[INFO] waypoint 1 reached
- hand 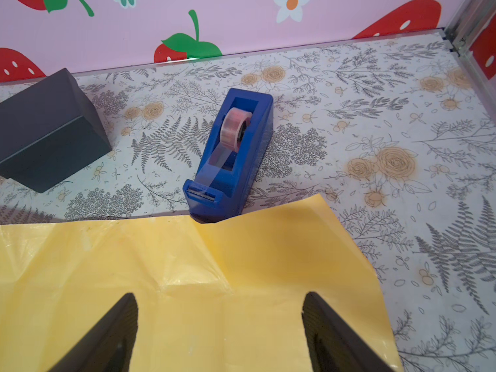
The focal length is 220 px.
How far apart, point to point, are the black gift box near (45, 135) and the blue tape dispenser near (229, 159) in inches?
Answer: 9.9
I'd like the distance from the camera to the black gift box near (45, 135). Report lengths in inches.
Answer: 10.3
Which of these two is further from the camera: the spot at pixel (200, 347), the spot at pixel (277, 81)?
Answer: spot at pixel (277, 81)
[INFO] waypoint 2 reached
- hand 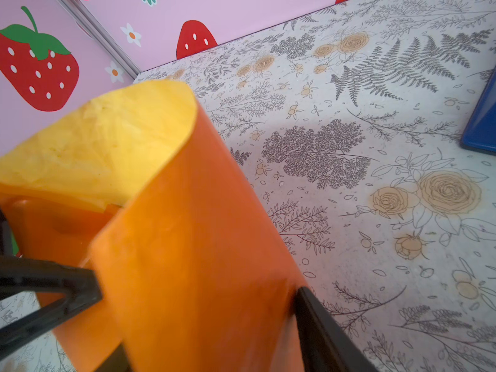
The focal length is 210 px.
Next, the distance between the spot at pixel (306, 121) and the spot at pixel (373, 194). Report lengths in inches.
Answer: 4.9
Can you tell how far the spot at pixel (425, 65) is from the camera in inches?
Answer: 9.8
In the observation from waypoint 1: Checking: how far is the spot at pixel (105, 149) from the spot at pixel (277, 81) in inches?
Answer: 11.8
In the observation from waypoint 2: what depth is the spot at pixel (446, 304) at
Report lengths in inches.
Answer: 6.2
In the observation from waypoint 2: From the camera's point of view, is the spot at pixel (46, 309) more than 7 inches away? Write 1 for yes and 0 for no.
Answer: 0
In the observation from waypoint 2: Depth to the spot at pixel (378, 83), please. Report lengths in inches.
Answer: 10.4
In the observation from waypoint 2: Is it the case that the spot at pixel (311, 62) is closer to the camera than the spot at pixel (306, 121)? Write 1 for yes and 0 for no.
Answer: 0
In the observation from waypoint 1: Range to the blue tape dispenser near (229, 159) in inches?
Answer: 9.8
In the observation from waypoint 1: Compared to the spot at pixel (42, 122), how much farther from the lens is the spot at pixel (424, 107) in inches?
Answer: 2.3
